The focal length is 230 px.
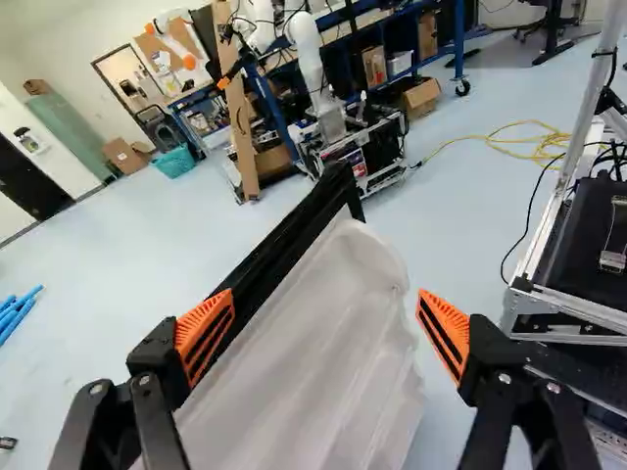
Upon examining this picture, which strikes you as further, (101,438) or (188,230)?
(188,230)

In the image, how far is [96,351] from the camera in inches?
54.98

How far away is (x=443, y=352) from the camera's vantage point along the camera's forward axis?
14.1 cm

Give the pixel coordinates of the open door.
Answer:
(313, 344)

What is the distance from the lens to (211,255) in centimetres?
175.4

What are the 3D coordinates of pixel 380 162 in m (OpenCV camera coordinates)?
(0.359, -0.513, 1.454)

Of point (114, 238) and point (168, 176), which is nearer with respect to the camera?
point (114, 238)

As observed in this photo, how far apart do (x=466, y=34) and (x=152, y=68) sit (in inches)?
248.14

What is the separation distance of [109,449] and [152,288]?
198.0 cm

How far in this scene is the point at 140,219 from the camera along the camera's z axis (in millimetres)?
2832

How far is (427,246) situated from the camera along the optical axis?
1.16 metres

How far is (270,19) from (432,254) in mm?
1288

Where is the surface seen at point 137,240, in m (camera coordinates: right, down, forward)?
(-1.939, -0.042, 2.429)

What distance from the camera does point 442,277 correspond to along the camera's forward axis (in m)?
1.01

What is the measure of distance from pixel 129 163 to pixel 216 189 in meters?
3.85

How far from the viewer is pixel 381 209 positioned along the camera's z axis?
147.5 cm

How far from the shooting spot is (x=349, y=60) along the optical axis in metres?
1.84
